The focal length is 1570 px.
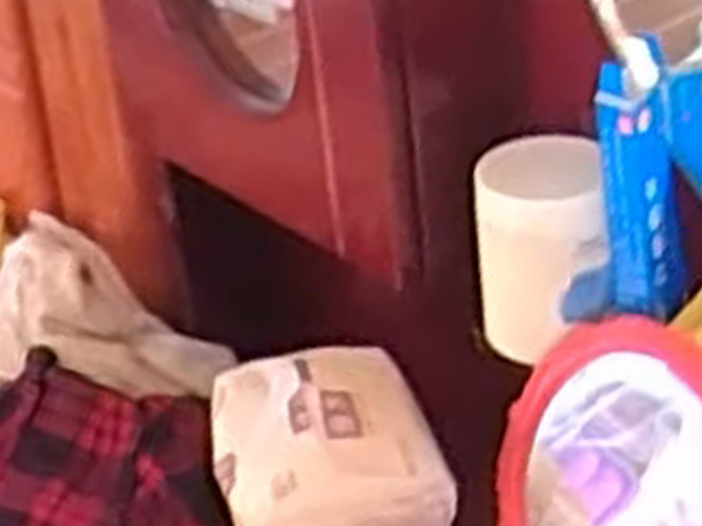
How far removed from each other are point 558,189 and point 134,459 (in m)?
0.39

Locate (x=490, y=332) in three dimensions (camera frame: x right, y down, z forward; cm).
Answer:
(6.7, 3.3, 75.2)

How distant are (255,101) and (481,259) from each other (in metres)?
0.19

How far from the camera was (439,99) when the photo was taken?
31.08 inches

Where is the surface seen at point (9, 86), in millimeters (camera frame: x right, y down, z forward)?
(-237, -124, 1134)

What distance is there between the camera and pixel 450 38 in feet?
2.50

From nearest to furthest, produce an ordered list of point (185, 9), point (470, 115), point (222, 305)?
point (470, 115)
point (185, 9)
point (222, 305)

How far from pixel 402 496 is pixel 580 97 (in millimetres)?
207

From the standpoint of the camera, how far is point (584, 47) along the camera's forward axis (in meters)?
0.73

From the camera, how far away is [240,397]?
808 mm

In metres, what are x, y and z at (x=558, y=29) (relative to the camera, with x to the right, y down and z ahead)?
(0.097, -0.109, 0.729)

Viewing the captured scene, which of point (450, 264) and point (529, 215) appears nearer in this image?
point (529, 215)

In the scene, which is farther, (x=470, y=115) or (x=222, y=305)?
(x=222, y=305)

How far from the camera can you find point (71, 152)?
1089mm

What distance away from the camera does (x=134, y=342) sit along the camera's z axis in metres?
1.04

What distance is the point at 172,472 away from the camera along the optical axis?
969 mm

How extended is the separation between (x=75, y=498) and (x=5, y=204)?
29.9 centimetres

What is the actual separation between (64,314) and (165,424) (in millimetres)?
102

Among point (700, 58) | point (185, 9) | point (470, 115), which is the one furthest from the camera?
point (185, 9)

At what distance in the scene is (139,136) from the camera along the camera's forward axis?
1.01m

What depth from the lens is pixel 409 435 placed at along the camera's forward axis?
800 millimetres

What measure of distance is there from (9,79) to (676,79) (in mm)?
583

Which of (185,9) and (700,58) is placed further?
(185,9)
